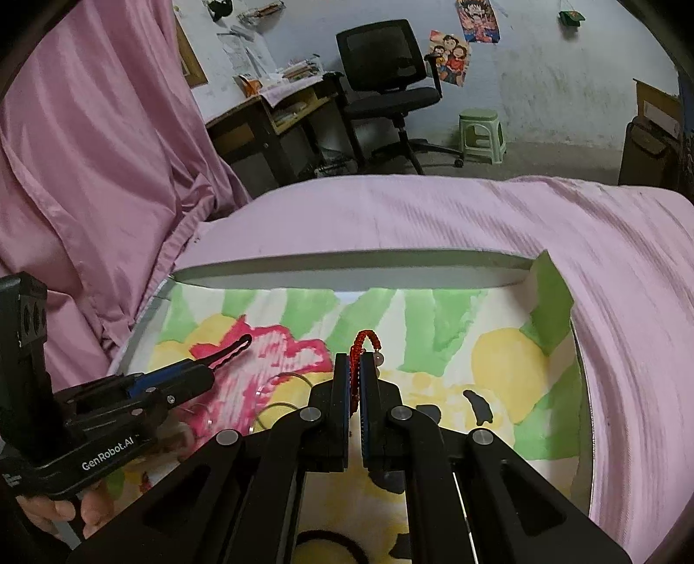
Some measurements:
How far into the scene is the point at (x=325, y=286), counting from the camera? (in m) Maybe 0.21 m.
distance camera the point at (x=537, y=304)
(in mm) The point at (x=537, y=304) sits about 148 mm away.
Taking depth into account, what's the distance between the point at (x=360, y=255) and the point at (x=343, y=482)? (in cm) 15 cm
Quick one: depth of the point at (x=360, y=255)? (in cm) Estimated at 20 cm.
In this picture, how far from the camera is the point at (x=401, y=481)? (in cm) 11 cm, roughly.
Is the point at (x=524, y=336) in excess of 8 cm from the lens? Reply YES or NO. YES
